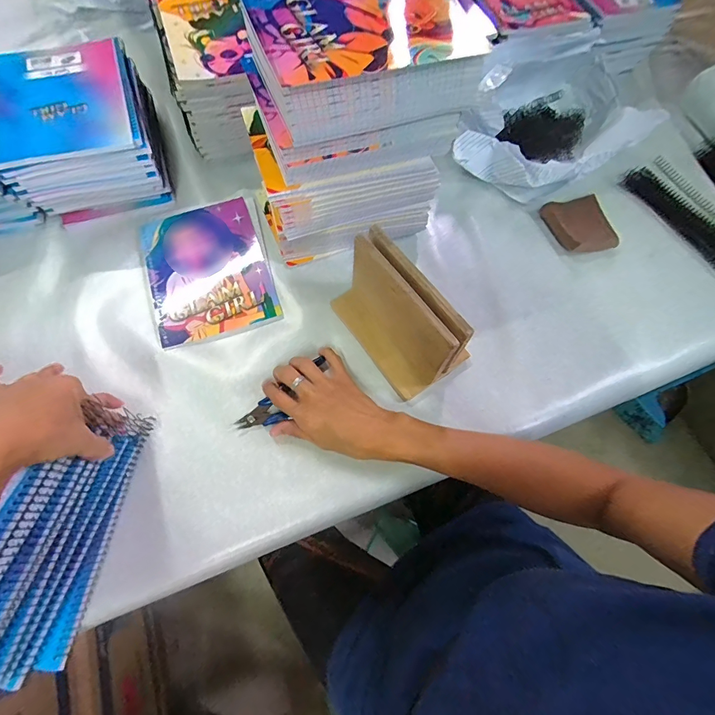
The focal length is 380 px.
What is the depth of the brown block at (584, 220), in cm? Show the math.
Endpoints: (539, 210), (618, 244)
Real size ≈ 12.5 cm
Size in the image = √((618 − 539)² + (244 − 210)²) = 86 px
Depth = focal length × real size / size in the image = 380 × 12.5 / 86 = 55.2 cm
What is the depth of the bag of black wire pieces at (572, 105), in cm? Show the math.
Endpoints: (452, 151), (597, 32)
Real size ≈ 28.0 cm
Size in the image = √((597 − 452)² + (151 − 32)²) = 188 px
Depth = focal length × real size / size in the image = 380 × 28.0 / 188 = 56.6 cm
